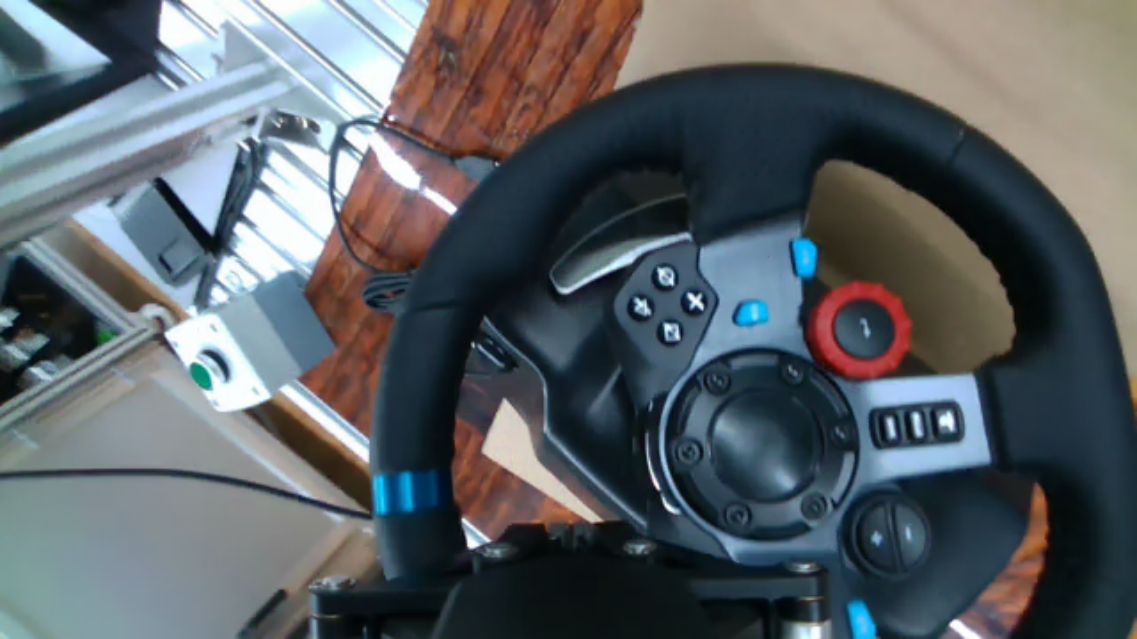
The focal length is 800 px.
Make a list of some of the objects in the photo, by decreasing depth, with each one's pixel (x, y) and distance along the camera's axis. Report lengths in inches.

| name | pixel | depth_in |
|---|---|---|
| brown cardboard | [508, 442] | 23.7 |
| gray electrical box | [238, 352] | 22.3 |
| black cable | [251, 160] | 22.2 |
| black cable | [384, 290] | 21.8 |
| black steering wheel | [748, 144] | 11.4 |

